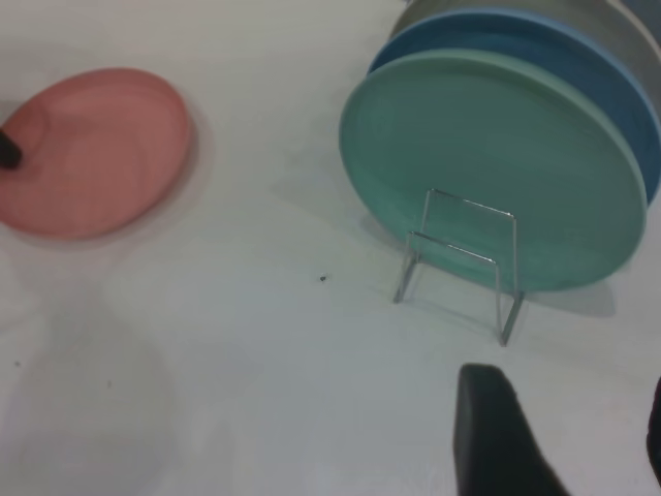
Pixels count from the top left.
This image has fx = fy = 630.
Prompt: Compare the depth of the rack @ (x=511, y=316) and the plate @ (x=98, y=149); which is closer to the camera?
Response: rack

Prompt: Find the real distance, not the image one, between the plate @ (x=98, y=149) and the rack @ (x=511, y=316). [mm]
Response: 413

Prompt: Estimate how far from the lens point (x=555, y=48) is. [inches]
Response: 13.4

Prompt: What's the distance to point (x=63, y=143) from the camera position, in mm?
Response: 622

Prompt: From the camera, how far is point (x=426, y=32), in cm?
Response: 37.3

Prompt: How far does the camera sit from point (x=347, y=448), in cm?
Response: 43.2

